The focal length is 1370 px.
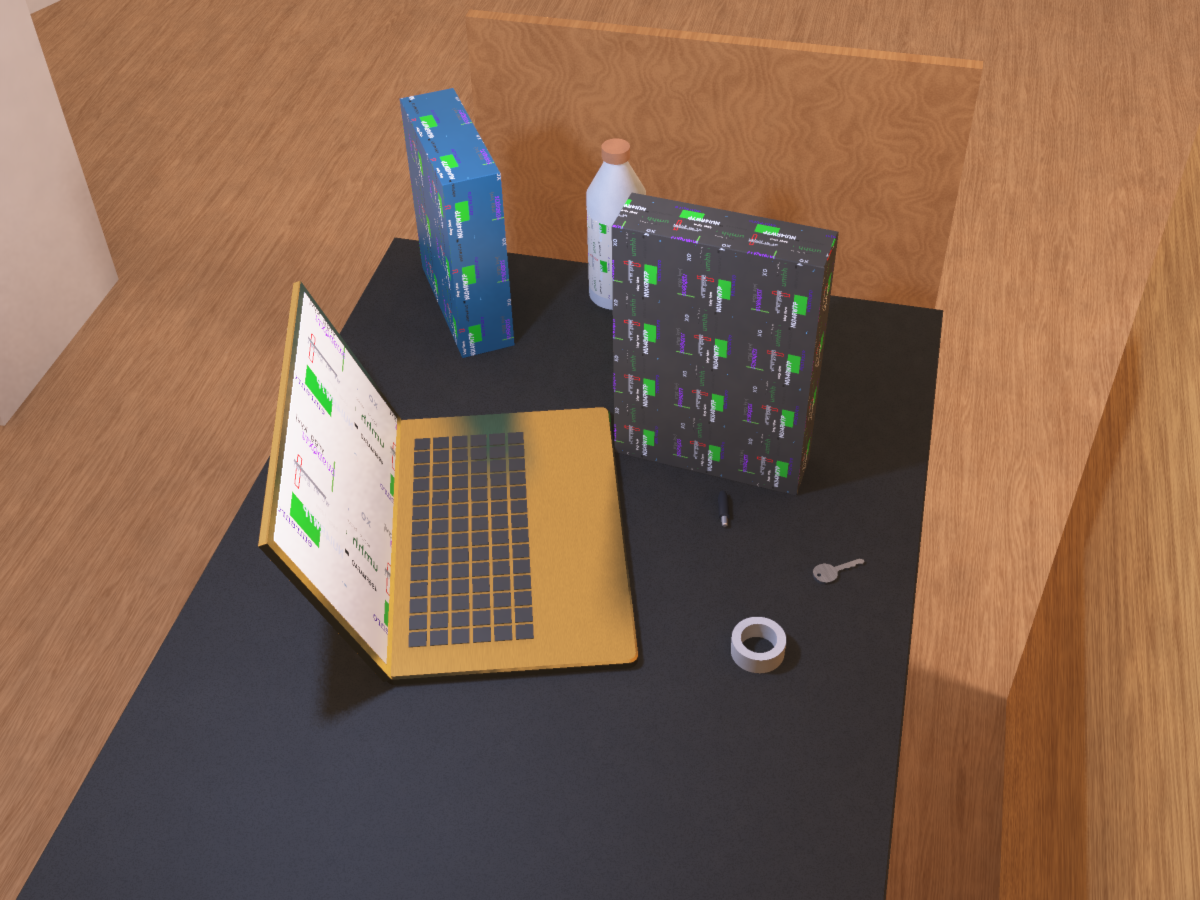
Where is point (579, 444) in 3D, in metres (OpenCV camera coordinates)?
(-0.021, -0.006, 1.388)

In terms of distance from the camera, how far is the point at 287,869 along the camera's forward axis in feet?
3.532

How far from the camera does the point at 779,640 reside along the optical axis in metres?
1.202

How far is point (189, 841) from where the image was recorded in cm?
109.5

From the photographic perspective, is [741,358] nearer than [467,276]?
Yes

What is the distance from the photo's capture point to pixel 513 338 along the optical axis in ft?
4.950

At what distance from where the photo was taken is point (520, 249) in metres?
2.087

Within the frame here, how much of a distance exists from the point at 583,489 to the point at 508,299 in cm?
25.0

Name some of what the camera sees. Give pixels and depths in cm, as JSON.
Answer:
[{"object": "key", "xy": [832, 572], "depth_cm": 127.5}]

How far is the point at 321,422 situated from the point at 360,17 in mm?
2589

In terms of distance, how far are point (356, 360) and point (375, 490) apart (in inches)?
5.68

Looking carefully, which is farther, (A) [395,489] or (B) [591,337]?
(B) [591,337]

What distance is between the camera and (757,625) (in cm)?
121.7

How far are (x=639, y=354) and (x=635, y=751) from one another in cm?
37.1

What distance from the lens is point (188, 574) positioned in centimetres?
222.6

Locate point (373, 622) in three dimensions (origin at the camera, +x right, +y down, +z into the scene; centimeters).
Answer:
(-19.7, 15.0, 119.1)

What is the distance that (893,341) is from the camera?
1.511 meters

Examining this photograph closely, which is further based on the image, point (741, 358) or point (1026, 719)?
point (1026, 719)
